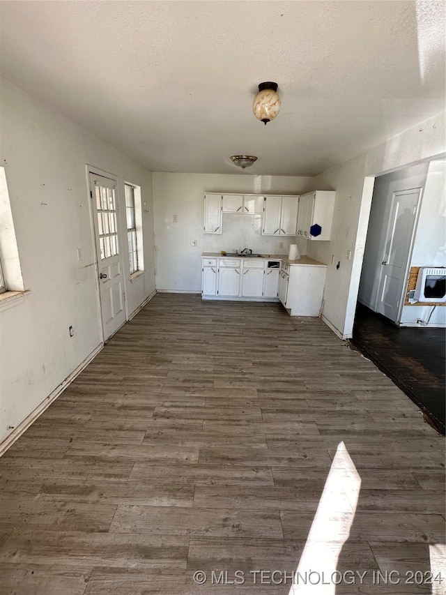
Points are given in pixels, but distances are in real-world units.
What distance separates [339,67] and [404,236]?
3529 millimetres

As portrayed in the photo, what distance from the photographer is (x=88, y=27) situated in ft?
4.54

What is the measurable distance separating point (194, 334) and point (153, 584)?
2.88 meters

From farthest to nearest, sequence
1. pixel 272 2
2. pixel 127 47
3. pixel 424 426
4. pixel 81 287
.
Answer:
1. pixel 81 287
2. pixel 424 426
3. pixel 127 47
4. pixel 272 2

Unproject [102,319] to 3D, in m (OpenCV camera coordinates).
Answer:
(-1.54, 0.28, 3.52)

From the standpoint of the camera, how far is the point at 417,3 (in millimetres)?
1172

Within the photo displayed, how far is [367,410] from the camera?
2488 millimetres

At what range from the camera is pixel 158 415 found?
2.34 metres

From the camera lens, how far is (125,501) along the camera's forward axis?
1610mm

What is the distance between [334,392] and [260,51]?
9.05ft

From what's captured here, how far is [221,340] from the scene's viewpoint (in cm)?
385

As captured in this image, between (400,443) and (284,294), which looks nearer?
(400,443)

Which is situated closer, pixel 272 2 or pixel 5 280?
pixel 272 2

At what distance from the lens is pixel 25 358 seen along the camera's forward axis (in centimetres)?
217

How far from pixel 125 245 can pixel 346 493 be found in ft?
12.9

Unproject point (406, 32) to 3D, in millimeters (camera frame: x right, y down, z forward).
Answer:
(902, -1301, 1354)

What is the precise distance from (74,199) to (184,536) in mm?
2932

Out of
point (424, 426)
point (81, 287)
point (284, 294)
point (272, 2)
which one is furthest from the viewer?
point (284, 294)

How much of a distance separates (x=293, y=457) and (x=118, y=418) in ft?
4.65

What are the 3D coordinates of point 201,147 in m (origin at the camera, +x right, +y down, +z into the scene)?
(-0.28, -1.98, 3.63)

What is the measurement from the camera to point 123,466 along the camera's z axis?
6.05 feet

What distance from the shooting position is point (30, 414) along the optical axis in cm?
222

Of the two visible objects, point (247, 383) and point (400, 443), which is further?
point (247, 383)
